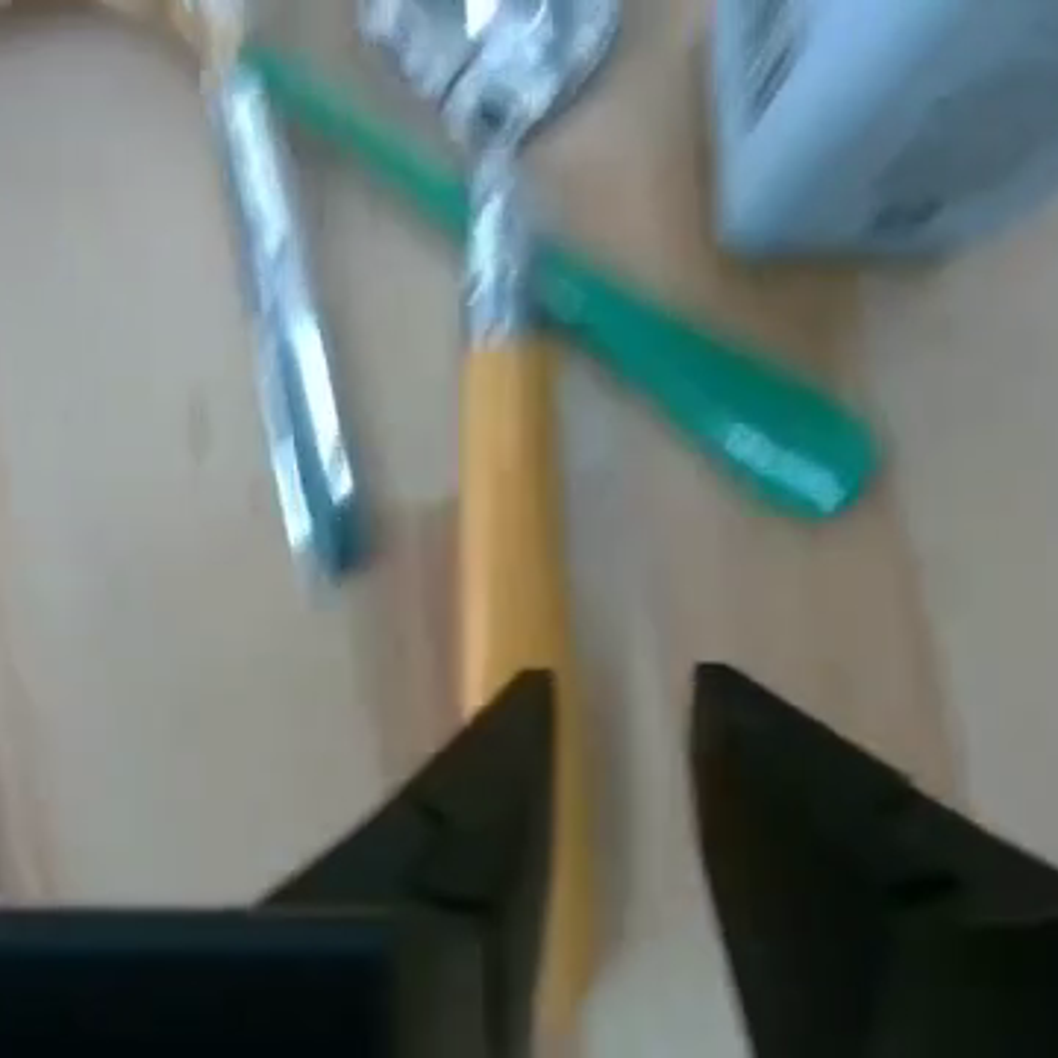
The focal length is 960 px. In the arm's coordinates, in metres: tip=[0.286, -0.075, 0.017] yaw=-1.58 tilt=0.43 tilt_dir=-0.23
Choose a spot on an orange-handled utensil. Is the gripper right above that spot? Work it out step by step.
Orange-handled utensil: pixel (506, 504)
Spot straight below the gripper: (585, 683)
Error right in the image: about -0.011 m
Error up in the image: about 0.026 m
Image right, in the arm's axes = (cos(yaw), sin(yaw)) = (cos(-1.58), sin(-1.58)) = (-0.009, -1.000)
Image up, in the arm's axes = (-sin(yaw), cos(yaw)) = (1.000, -0.009)
Move = error right * image right + error up * image up = -0.011 * (-0.009, -1.000) + 0.026 * (1.000, -0.009) = (0.026, 0.011) m
New position = tip + move = (0.286, -0.075) + (0.026, 0.011) = (0.312, -0.064) m
Length of the move = sqrt(0.026^2 + 0.011^2) = 0.028 m
Lined up (within 0.02 m)? 0.028 >= 0.02, so no
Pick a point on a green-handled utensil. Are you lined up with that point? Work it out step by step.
Green-handled utensil: pixel (721, 427)
Spot straight below the gripper: (585, 683)
Error right in the image: about 0.020 m
Error up in the image: about 0.037 m
Image right, in the arm's axes = (cos(yaw), sin(yaw)) = (cos(-1.58), sin(-1.58)) = (-0.009, -1.000)
Image up, in the arm's axes = (-sin(yaw), cos(yaw)) = (1.000, -0.009)
Move = error right * image right + error up * image up = 0.020 * (-0.009, -1.000) + 0.037 * (1.000, -0.009) = (0.037, -0.020) m
New position = tip + move = (0.286, -0.075) + (0.037, -0.020) = (0.323, -0.095) m
Length of the move = sqrt(0.037^2 + (-0.020)^2) = 0.042 m
Lined up (within 0.02 m)? 0.042 >= 0.02, so no
